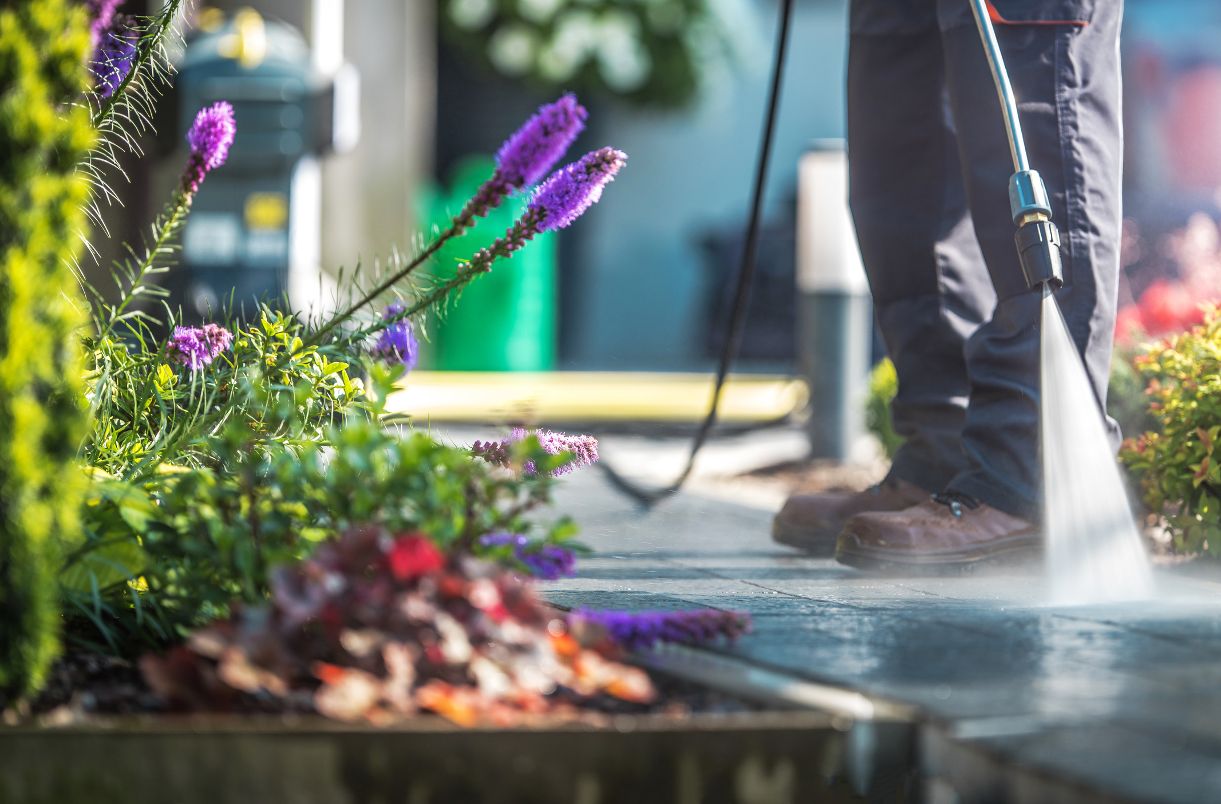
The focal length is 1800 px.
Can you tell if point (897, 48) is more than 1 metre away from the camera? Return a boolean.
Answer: True
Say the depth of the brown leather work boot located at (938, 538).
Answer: 2.23 metres
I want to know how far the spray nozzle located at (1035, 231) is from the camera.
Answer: 2.06 metres
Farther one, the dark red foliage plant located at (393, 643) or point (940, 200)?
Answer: Point (940, 200)
